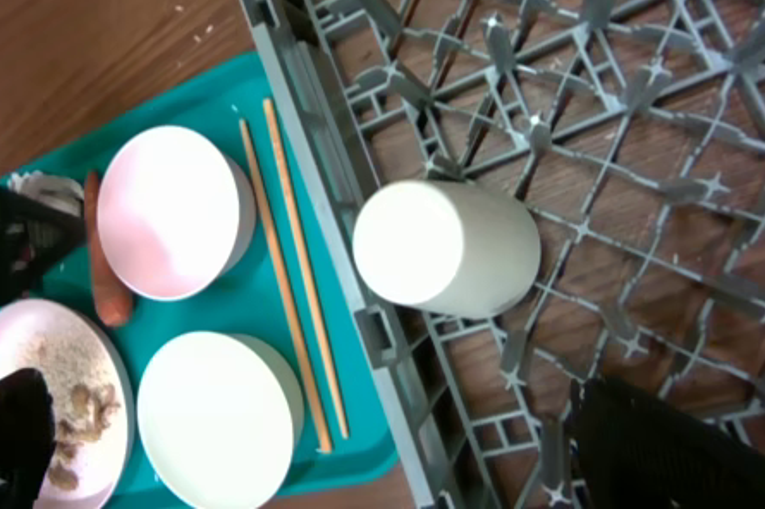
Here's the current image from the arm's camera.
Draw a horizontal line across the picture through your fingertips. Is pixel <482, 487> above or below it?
below

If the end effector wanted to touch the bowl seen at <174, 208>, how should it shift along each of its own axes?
99 millimetres left, 98 millimetres down and 279 millimetres forward

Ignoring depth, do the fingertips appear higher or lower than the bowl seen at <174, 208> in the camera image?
lower

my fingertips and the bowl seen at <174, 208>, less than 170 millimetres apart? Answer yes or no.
no

